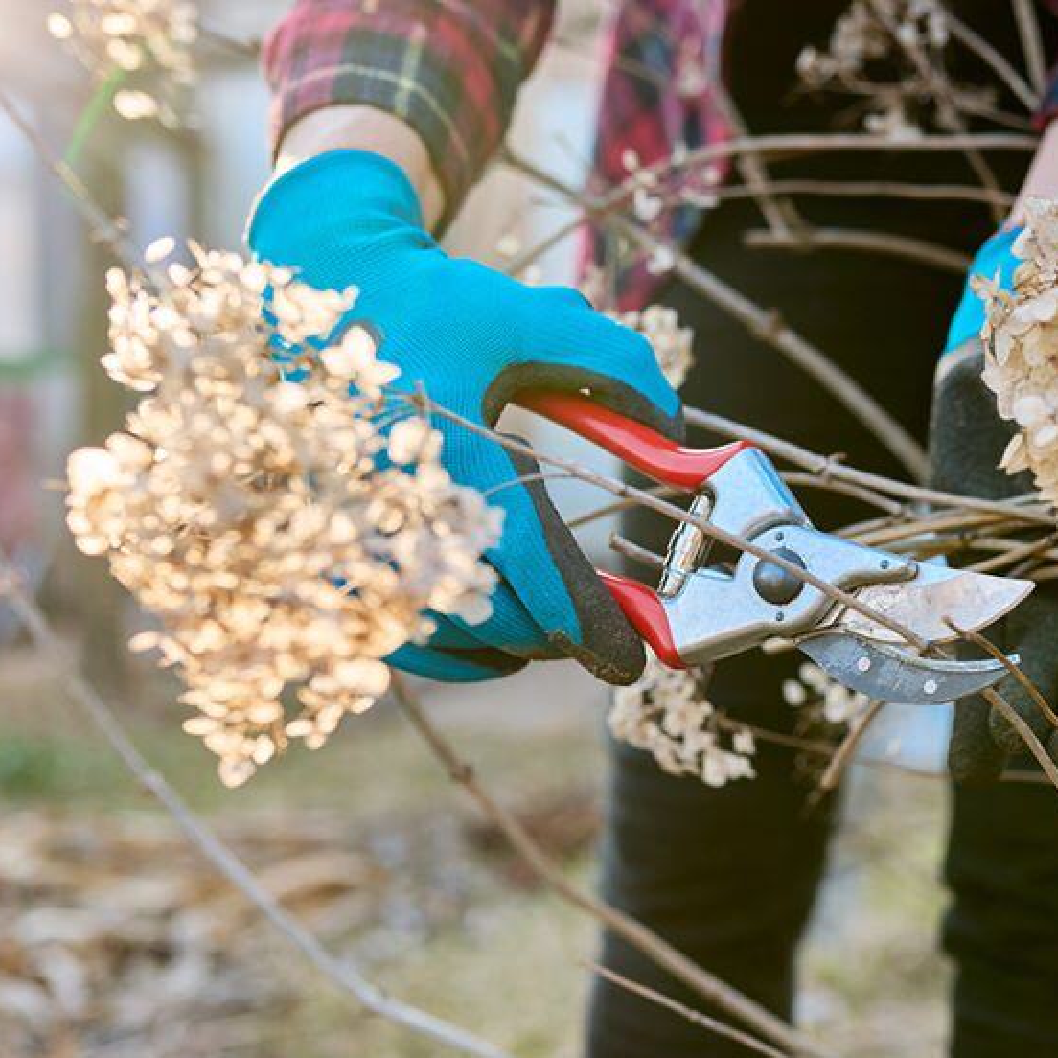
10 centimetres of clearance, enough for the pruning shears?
yes
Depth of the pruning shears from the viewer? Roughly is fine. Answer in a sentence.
It's 77 centimetres away.
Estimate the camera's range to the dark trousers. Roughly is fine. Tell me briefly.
114 centimetres from the camera.
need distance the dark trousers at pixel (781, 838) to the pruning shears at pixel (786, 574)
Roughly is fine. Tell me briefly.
Straight line: 39 centimetres.
